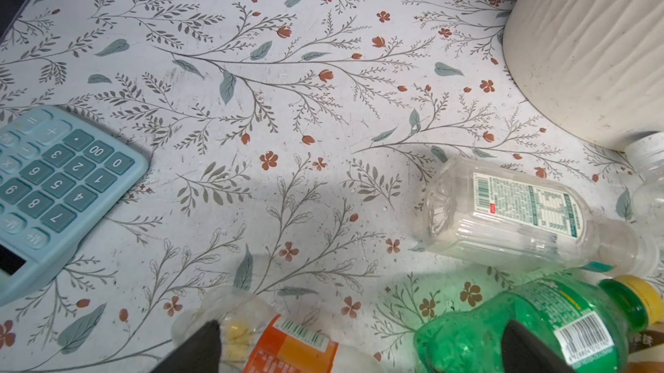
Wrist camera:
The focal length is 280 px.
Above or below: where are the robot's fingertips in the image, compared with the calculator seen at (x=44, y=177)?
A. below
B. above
A. below
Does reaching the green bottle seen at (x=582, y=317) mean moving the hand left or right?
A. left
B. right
B. right
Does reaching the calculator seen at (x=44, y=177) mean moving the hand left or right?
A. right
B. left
B. left
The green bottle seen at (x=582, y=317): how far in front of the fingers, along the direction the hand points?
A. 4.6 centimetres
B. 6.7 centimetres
A. 4.6 centimetres
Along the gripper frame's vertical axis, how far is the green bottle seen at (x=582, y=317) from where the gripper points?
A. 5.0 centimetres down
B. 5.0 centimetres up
A. 5.0 centimetres down
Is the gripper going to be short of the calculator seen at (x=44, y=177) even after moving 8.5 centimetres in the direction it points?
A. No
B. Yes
B. Yes
